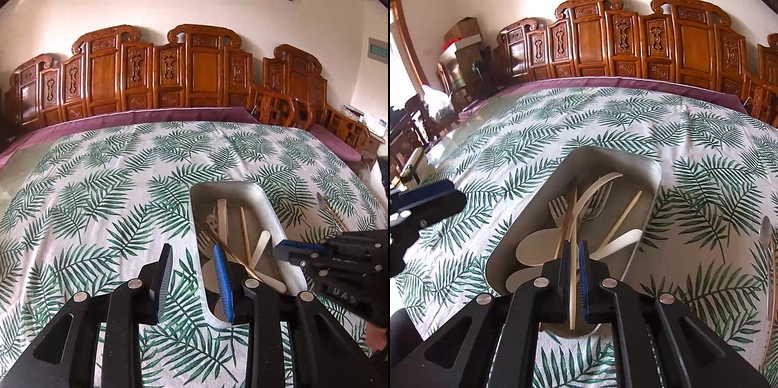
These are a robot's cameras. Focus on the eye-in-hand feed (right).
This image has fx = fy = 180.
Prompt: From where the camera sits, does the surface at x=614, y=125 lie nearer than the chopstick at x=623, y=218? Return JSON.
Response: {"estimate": false}

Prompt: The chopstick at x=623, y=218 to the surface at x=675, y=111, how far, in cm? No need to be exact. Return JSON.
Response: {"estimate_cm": 35}

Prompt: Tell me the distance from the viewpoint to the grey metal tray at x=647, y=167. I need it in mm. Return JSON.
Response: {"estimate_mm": 213}

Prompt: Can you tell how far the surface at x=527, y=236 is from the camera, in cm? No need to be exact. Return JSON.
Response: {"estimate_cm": 20}

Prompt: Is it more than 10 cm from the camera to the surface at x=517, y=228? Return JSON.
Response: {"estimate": true}

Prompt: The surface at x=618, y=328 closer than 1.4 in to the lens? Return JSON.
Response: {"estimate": false}

